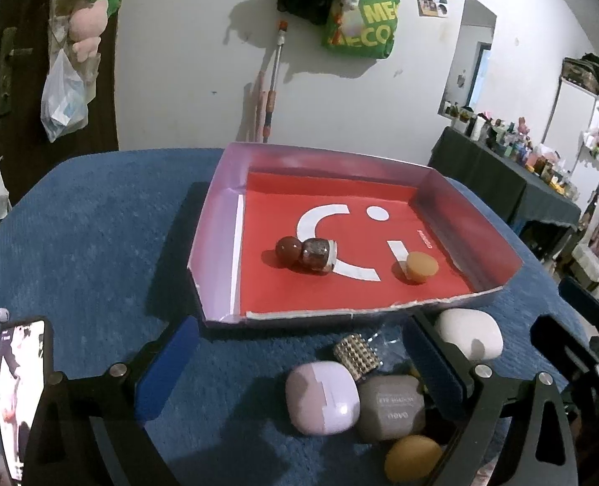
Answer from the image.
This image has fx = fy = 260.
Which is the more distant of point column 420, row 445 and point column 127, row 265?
point column 127, row 265

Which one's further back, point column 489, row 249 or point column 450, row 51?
point column 450, row 51

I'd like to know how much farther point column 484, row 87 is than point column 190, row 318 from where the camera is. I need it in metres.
~1.001 m

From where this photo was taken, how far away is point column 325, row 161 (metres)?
~0.333 m

